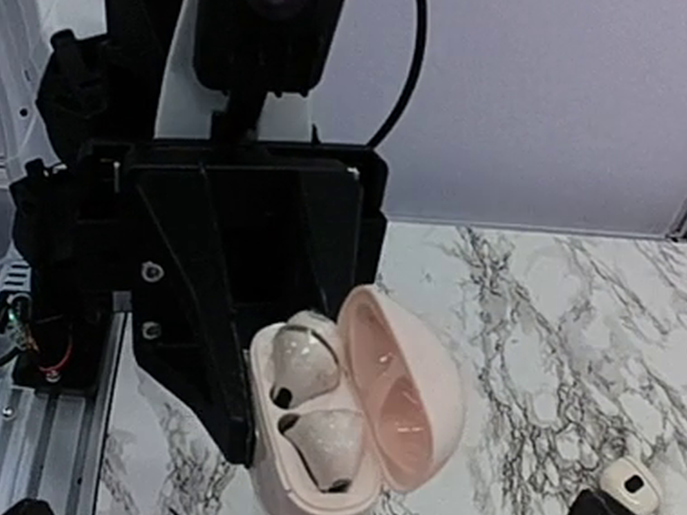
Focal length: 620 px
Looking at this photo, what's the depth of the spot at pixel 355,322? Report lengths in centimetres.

13.4 centimetres

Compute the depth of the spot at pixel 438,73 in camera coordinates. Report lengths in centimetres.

64.0 centimetres

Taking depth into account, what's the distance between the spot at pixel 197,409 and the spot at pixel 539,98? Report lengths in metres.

0.623 metres

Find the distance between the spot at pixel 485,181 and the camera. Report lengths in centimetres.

74.0 centimetres

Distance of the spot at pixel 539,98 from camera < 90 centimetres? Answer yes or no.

yes

